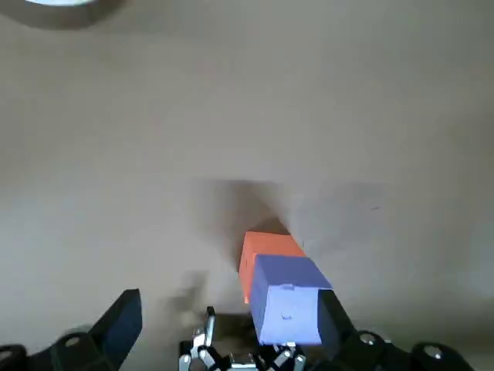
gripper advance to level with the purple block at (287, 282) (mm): 88
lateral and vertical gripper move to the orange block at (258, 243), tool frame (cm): 1.9 to the right and 2.7 down
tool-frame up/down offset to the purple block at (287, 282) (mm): 35 down
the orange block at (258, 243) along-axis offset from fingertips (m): 0.170
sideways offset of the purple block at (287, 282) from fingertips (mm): 41 to the right
